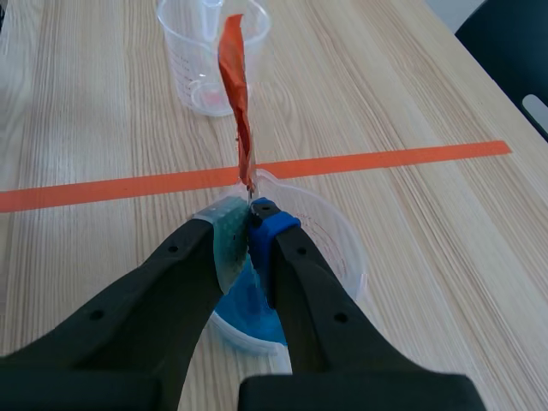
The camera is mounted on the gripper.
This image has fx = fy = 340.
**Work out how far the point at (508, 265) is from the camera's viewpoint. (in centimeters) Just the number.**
29.8

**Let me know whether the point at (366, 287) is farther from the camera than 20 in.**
No

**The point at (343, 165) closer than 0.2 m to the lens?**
No

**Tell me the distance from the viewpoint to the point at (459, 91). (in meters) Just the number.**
0.426

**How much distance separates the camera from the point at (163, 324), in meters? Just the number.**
0.075

